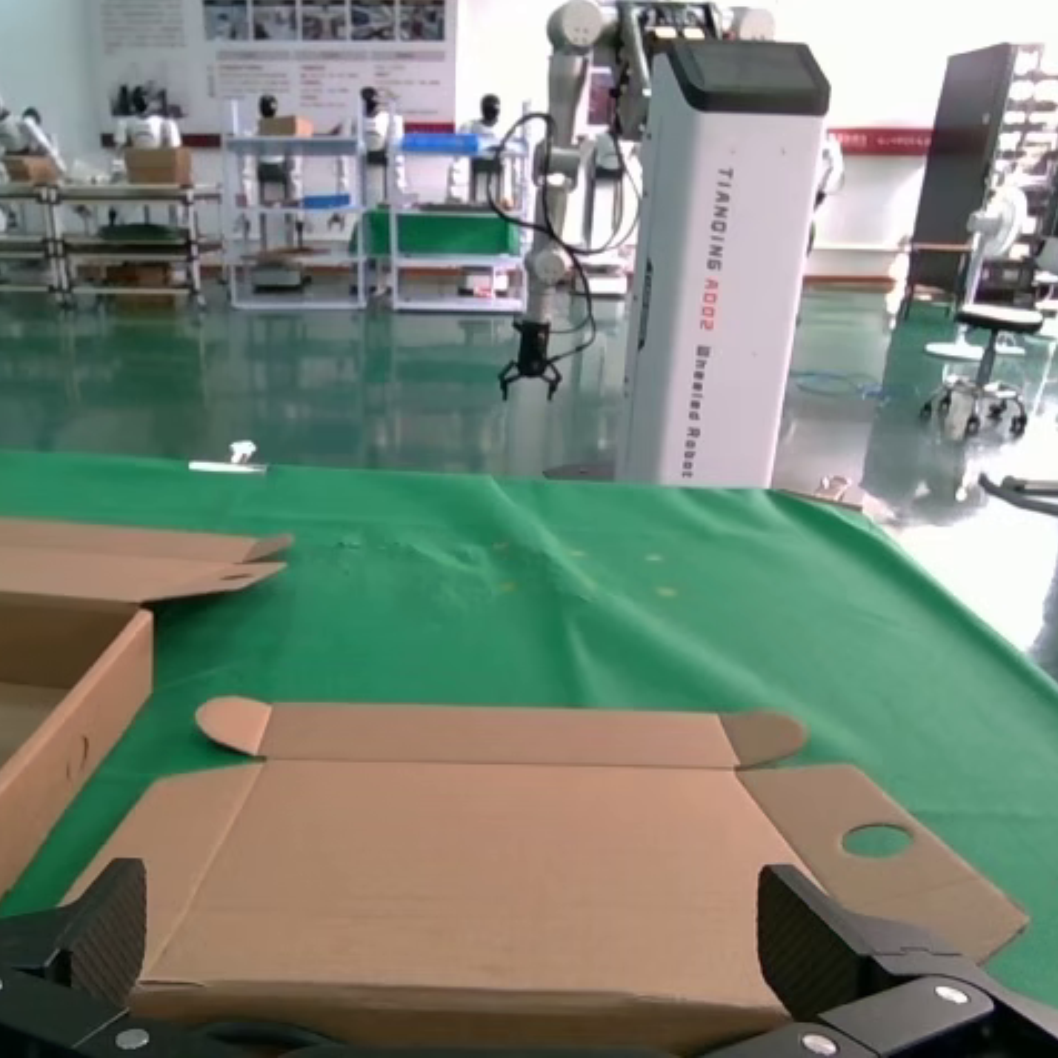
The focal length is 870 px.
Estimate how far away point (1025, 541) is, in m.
2.661
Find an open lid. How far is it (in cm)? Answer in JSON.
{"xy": [485, 856], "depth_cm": 34.3}
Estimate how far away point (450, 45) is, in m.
5.669
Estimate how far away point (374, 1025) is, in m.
0.265
